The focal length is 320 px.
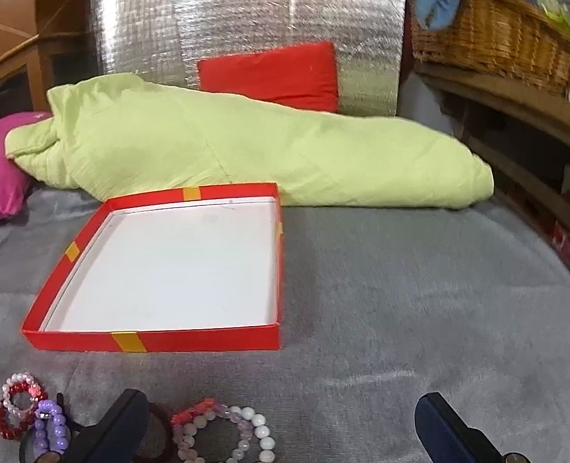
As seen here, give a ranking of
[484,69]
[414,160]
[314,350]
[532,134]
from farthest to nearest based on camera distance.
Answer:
[532,134], [484,69], [414,160], [314,350]

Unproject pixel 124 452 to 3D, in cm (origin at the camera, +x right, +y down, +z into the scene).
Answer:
(-4.9, 6.3, 6.9)

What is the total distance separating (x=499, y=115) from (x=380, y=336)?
103.9 centimetres

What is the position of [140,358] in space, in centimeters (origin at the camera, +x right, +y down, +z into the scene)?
(-12.5, 10.4, 23.9)

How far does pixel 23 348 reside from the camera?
241 mm

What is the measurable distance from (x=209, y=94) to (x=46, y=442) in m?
0.538

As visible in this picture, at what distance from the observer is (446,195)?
445mm

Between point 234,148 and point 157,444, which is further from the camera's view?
point 234,148

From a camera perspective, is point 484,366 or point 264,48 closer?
point 484,366

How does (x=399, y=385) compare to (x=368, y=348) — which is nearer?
(x=399, y=385)

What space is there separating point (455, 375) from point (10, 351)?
444 mm

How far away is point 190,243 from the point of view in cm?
37.7

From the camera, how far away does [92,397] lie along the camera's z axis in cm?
20.3

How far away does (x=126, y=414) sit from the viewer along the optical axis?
0.255 ft

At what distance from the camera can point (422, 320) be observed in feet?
0.905

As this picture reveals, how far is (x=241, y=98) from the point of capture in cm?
53.8

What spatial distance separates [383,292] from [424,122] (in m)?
0.915

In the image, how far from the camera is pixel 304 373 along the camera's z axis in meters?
0.228

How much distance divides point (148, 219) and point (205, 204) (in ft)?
0.282

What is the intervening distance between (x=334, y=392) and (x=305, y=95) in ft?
2.744

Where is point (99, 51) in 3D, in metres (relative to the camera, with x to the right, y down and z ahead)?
(-0.620, -0.666, 0.857)

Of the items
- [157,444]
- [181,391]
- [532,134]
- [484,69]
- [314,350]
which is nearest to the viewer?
[157,444]

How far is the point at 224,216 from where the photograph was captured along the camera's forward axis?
0.429 meters
